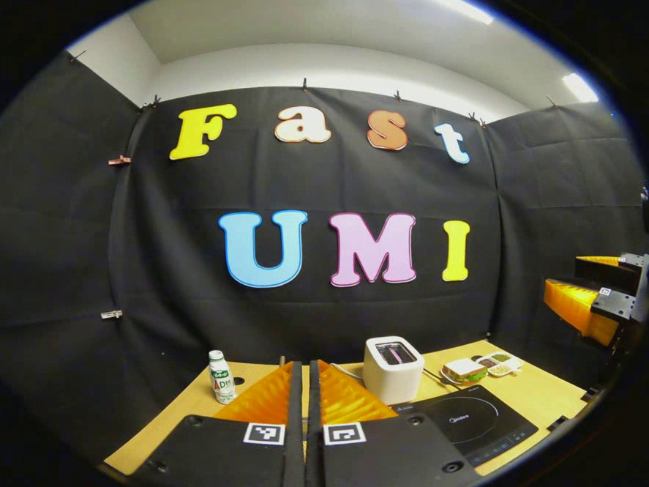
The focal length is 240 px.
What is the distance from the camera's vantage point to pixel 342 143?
92.7cm

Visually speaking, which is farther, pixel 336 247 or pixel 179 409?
pixel 336 247

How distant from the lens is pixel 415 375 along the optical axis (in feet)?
1.525

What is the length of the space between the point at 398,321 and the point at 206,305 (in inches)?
30.85

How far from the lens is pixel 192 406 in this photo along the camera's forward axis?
1.343 ft

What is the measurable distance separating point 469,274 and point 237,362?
44.66 inches

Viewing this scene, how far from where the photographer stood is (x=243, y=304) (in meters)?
0.829

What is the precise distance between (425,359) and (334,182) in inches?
33.55

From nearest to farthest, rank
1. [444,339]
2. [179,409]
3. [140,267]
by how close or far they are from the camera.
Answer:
1. [179,409]
2. [140,267]
3. [444,339]

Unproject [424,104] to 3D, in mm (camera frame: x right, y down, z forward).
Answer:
(569, -887, 1016)

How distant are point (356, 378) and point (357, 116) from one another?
3.937ft

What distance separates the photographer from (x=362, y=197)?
3.061 ft

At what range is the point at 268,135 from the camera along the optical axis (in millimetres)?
871

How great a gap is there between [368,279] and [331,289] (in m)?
0.153

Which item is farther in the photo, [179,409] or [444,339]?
[444,339]

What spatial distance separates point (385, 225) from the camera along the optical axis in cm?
94.1

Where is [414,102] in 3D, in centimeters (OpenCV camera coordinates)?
(50.5, -88.2, 100.6)

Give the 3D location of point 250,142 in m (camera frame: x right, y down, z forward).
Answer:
(-0.294, -0.473, 0.856)

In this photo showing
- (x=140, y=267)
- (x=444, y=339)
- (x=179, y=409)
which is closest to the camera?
(x=179, y=409)

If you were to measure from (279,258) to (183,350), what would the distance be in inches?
23.56

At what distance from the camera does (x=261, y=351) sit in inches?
32.74

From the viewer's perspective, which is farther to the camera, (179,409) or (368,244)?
(368,244)

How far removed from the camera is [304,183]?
2.935ft
